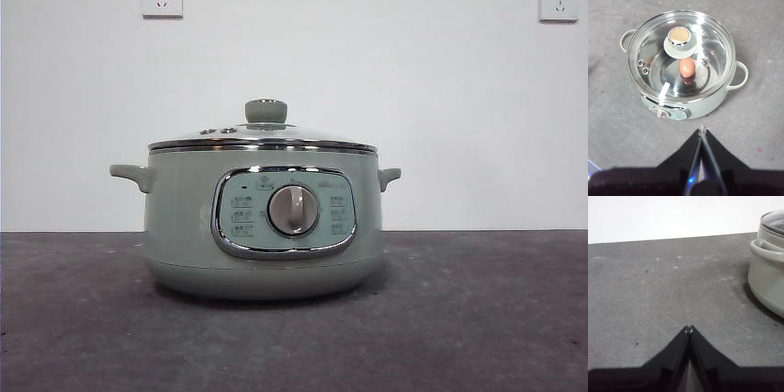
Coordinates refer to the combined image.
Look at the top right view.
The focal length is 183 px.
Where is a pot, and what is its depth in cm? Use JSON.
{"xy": [723, 96], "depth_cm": 43.5}
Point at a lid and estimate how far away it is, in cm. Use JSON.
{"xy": [658, 40], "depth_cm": 45.7}
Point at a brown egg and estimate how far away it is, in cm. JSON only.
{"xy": [687, 67], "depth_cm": 44.6}
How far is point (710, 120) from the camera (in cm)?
49.1
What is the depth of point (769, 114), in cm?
49.8
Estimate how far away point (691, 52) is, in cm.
37.4
